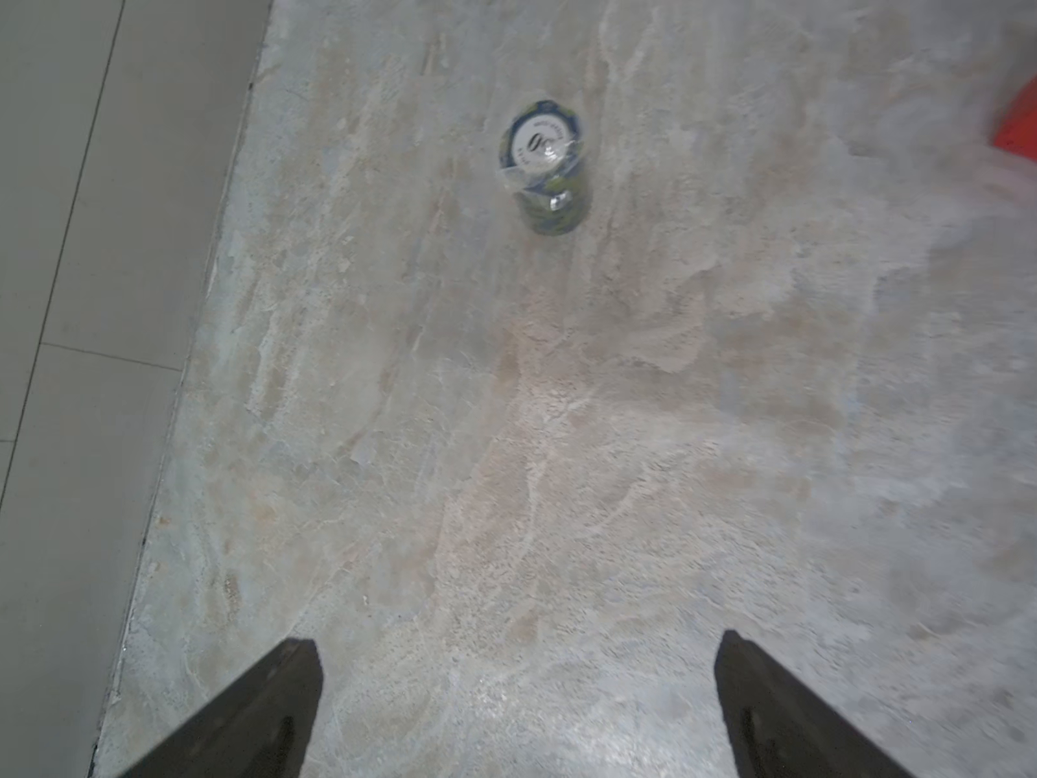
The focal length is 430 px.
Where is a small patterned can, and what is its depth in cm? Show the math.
Position in the image: (543, 144)
Opposite edges: (502, 173), (584, 163)
Apparent size = sqrt((584 - 502)**2 + (173 - 163)**2) = 83 px
Real size ~ 3.7 cm
Depth = focal length * real size / apparent size = 430 * 3.7 / 83 = 19.2 cm
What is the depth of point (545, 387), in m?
0.229
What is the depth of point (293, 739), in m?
0.083
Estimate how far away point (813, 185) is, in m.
0.204
